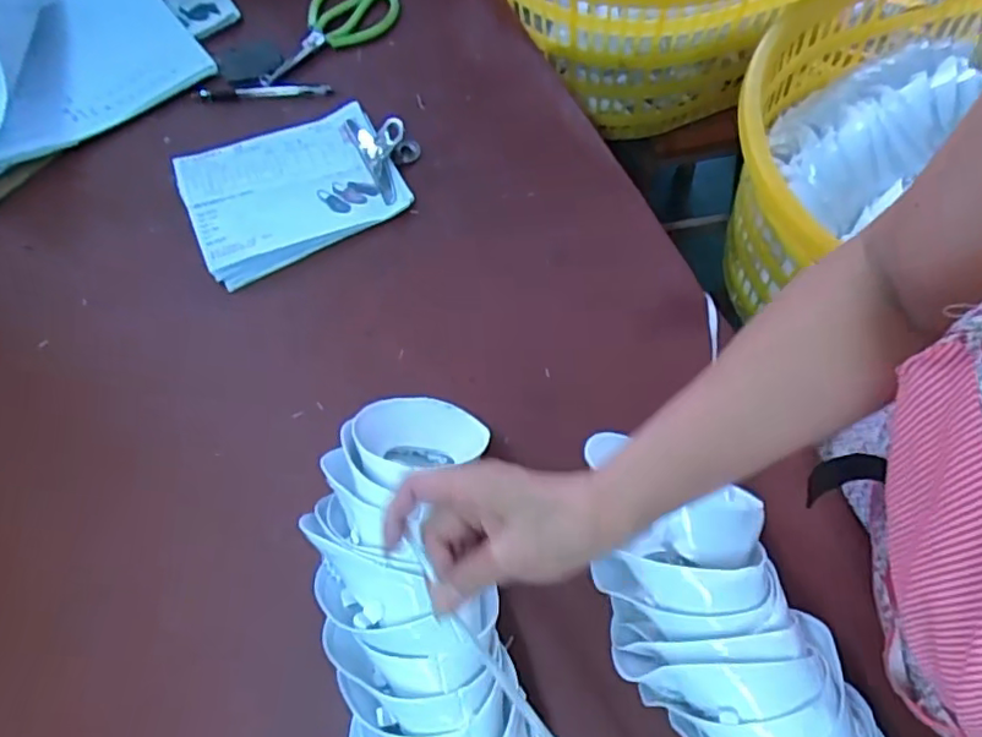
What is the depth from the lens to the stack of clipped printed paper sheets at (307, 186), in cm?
72.5
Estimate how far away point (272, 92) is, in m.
0.790
